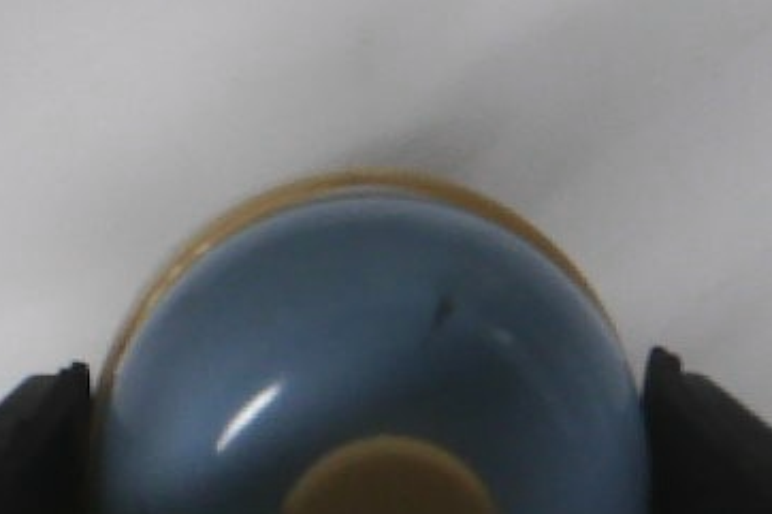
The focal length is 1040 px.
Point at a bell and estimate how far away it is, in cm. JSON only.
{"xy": [365, 466], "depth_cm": 8.6}
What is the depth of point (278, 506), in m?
0.089
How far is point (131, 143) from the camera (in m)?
0.173
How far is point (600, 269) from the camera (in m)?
0.176
